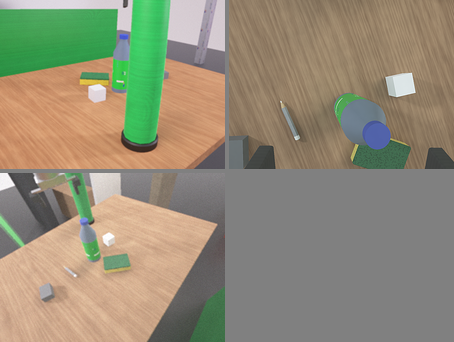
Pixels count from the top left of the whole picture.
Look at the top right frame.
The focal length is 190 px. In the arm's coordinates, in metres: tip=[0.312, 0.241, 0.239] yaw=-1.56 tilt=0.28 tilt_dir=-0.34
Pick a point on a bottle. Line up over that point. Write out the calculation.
Bottle: at (361, 120)
Going straight down, the gripper lands at: (328, 102)
Error right in the image ≈ 0.033 m
Error up in the image ≈ 0.000 m
Image right, in the arm's axes = (cos(yaw), sin(yaw)) = (cos(-1.56), sin(-1.56)) = (0.011, -1.000)
Image up, in the arm's axes = (-sin(yaw), cos(yaw)) = (1.000, 0.011)
Move = error right × image right + error up × image up = 0.033 × (0.011, -1.000) + 0.000 × (1.000, 0.011) = (0.000, -0.033) m
New position = tip + move = (0.312, 0.241) + (0.000, -0.033) = (0.312, 0.208) m
Distance to move = √(0.000² + (-0.033)²) = 0.033 m
Lined up before moving (within 0.02 m)? 0.033 ≥ 0.02, so no
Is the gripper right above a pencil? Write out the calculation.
Pencil: at (290, 121)
Going straight down, the gripper lands at: (328, 102)
Error right in the image ≈ -0.079 m
Error up in the image ≈ -0.039 m
Image right, in the arm's axes = (cos(yaw), sin(yaw)) = (cos(-1.56), sin(-1.56)) = (0.011, -1.000)
Image up, in the arm's axes = (-sin(yaw), cos(yaw)) = (1.000, 0.011)
Move = error right × image right + error up × image up = -0.079 × (0.011, -1.000) + (-0.039) × (1.000, 0.011) = (-0.040, 0.079) m
New position = tip + move = (0.312, 0.241) + (-0.040, 0.079) = (0.272, 0.320) m
Distance to move = √((-0.040)² + 0.079²) = 0.089 m
Lined up (within 0.02 m)? 0.089 ≥ 0.02, so no
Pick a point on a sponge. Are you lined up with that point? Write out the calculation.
Sponge: at (381, 156)
Going straight down, the gripper lands at: (328, 102)
Error right in the image ≈ 0.115 m
Error up in the image ≈ -0.112 m
Image right, in the arm's axes = (cos(yaw), sin(yaw)) = (cos(-1.56), sin(-1.56)) = (0.011, -1.000)
Image up, in the arm's axes = (-sin(yaw), cos(yaw)) = (1.000, 0.011)
Move = error right × image right + error up × image up = 0.115 × (0.011, -1.000) + (-0.112) × (1.000, 0.011) = (-0.111, -0.116) m
New position = tip + move = (0.312, 0.241) + (-0.111, -0.116) = (0.201, 0.125) m
Distance to move = √((-0.111)² + (-0.116)²) = 0.161 m
Lined up (within 0.02 m)? 0.161 ≥ 0.02, so no
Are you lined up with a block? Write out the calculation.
Block: at (238, 151)
Going straight down, the gripper lands at: (328, 102)
Error right in the image ≈ -0.173 m
Error up in the image ≈ -0.093 m
Image right, in the arm's axes = (cos(yaw), sin(yaw)) = (cos(-1.56), sin(-1.56)) = (0.011, -1.000)
Image up, in the arm's axes = (-sin(yaw), cos(yaw)) = (1.000, 0.011)
Move = error right × image right + error up × image up = -0.173 × (0.011, -1.000) + (-0.093) × (1.000, 0.011) = (-0.095, 0.172) m
New position = tip + move = (0.312, 0.241) + (-0.095, 0.172) = (0.217, 0.413) m
Distance to move = √((-0.095)² + 0.172²) = 0.196 m
Lined up (within 0.02 m)? 0.196 ≥ 0.02, so no
